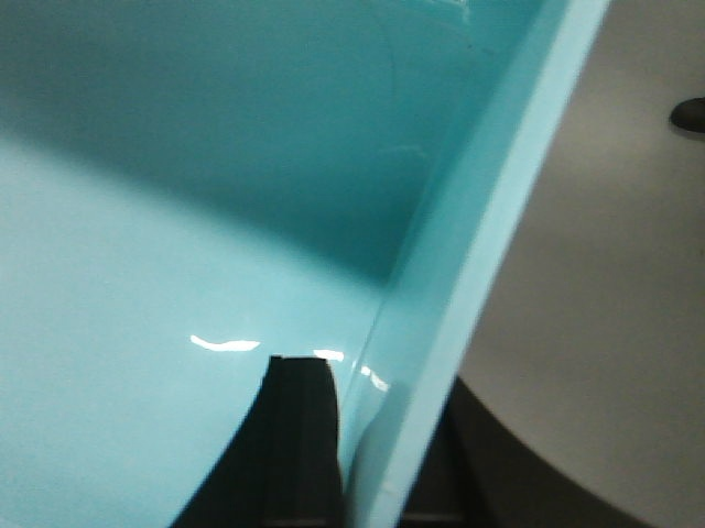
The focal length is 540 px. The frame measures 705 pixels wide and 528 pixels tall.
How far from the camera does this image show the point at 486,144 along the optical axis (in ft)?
0.36

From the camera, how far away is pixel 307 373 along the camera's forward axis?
102mm

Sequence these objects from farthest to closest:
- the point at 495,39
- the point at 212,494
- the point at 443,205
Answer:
the point at 495,39
the point at 443,205
the point at 212,494

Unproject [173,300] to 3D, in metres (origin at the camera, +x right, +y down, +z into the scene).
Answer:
(-0.060, 0.019, 0.185)

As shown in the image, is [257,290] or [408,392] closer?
[408,392]

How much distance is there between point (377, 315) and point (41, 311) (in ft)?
0.37

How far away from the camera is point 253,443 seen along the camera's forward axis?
82mm

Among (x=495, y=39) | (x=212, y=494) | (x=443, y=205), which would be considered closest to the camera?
(x=212, y=494)

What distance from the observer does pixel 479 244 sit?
7.7cm

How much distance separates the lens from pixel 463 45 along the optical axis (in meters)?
0.18

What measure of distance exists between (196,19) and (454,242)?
0.431 feet

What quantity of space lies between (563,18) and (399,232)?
115 millimetres

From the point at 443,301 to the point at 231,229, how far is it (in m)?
0.12

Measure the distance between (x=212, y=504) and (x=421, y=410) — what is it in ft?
0.10

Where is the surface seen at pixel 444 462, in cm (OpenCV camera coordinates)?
(1.4, 3.2, 7.9)

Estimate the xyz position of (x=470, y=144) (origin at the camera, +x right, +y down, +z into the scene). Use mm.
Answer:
(32, -27, 142)

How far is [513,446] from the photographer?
0.08 metres

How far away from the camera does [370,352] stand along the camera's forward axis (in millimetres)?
166

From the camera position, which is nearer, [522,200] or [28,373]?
[522,200]

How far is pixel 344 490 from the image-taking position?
81 mm

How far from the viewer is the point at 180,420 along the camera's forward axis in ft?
0.63

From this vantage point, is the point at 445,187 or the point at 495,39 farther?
the point at 495,39
